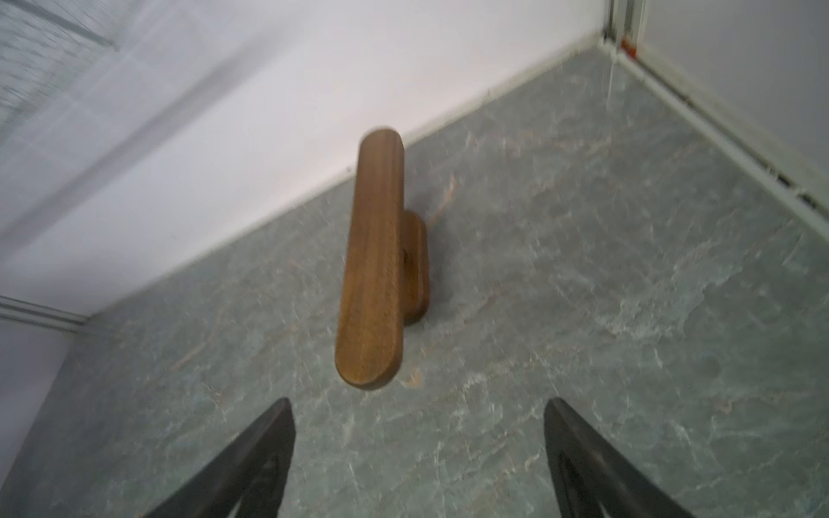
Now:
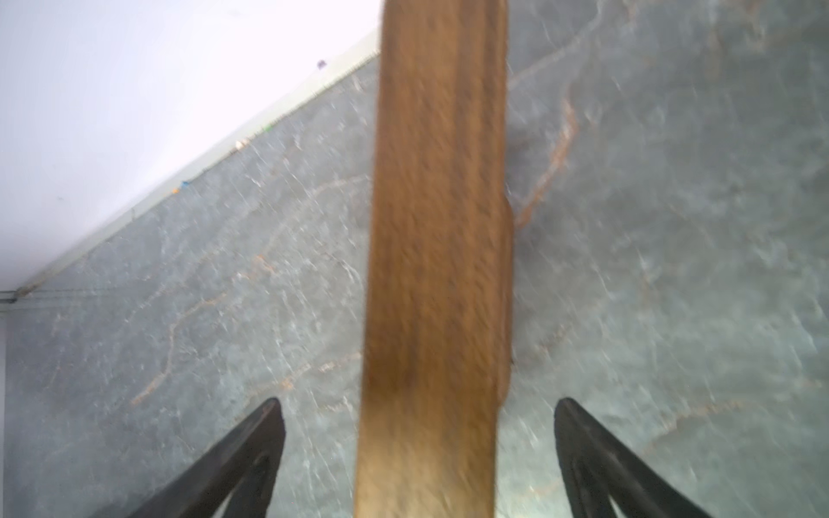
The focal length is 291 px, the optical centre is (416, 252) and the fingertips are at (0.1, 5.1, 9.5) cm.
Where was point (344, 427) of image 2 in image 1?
[324, 344]
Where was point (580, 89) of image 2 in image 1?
[458, 171]
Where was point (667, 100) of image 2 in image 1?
[488, 172]
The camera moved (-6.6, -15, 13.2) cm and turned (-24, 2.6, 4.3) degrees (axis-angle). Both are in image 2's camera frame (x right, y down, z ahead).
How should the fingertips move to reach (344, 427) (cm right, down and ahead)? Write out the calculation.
In image 1: (324, 344)
Lens distortion: small
With the camera's turn undone = (324, 344) rotated by (24, -2.6, -4.3) degrees = (316, 226)
Parallax in y = 226 − 427 = -201 px
Pixels from centre = 226 − 252 = -26 px
Depth = (focal length × move down − pixels from centre × move ahead) ÷ parallax = (291 × (-15) − (-26) × 13.2) ÷ (-201) = (-4365 − (-343.2)) ÷ (-201) = -4021.8 ÷ (-201) = 20.0 cm
Right of the camera ≈ -5.0 cm
Down from the camera ≈ 11.3 cm
From the fingertips = (right, down, depth) − fingertips = (-5.0, 11.3, 20.0) − (0.1, 5.1, 9.5) = (-5.1, 6.2, 10.5) cm
Between the fingers? no
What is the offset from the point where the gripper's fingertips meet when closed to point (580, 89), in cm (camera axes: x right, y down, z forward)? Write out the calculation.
In image 1: (458, 171)
Lens distortion: small
With the camera's turn undone = (458, 171) rotated by (24, -2.6, -4.3) degrees = (440, 9)
Parallax in x = 440 − 580 = -140 px
Pixels from centre = 440 − 416 = 24 px
Depth = (focal length × move right − pixels from centre × move ahead) ÷ parallax = (291 × (-6.6) − 24 × 13.2) ÷ (-140) = (-1920.6 − 316.8) ÷ (-140) = -2237.4 ÷ (-140) = 16.0 cm
Right of the camera ≈ 9.0 cm
Down from the camera ≈ -8.3 cm
From the fingertips = (right, down, depth) − fingertips = (9.0, -8.3, 16.0) − (0.1, 5.1, 9.5) = (8.9, -13.4, 6.5) cm
Between the fingers? no
